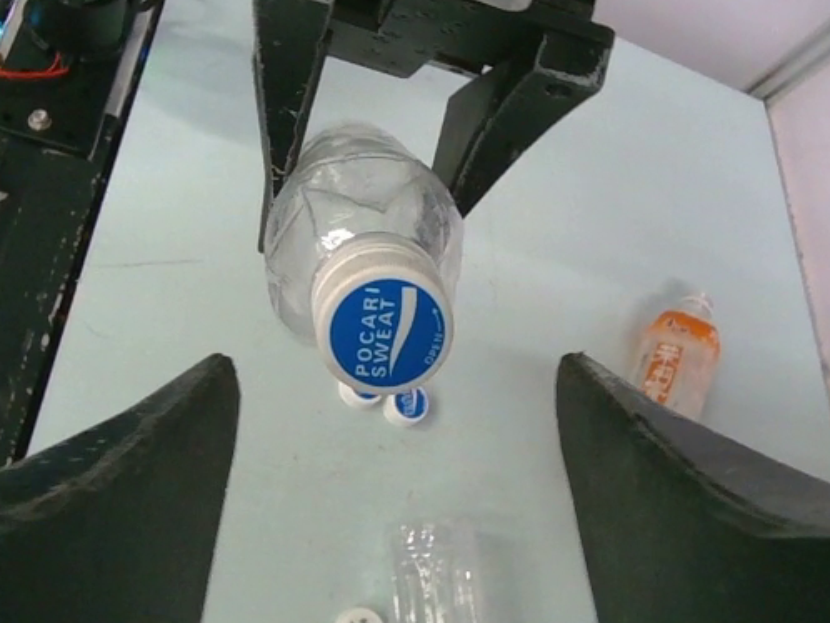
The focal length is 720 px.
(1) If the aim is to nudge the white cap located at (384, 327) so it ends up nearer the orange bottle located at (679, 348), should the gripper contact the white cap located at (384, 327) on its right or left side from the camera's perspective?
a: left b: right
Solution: a
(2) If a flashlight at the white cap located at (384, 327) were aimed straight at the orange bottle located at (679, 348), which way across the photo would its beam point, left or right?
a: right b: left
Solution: a
